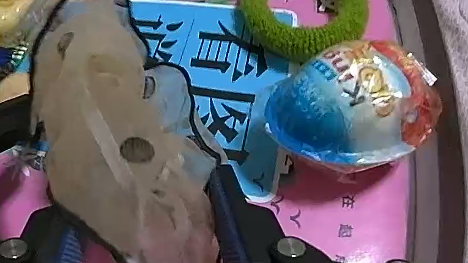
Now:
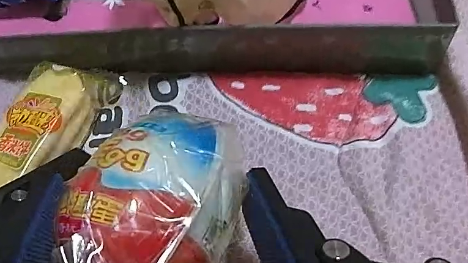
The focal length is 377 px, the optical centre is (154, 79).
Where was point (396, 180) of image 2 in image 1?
out of view
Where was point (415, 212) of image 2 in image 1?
out of view
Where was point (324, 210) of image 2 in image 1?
out of view
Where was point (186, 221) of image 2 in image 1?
out of view
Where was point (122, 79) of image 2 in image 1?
out of view
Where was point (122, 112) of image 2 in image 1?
out of view
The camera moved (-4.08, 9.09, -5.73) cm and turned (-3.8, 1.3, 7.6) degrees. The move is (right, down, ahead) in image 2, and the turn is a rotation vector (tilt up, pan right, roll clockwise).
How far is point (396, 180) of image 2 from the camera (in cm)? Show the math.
Match in image 1: out of view, so can't triangulate
Estimated depth ≈ 12.9 cm
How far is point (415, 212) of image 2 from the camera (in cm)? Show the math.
Match in image 1: out of view, so can't triangulate
Estimated depth ≈ 11.8 cm
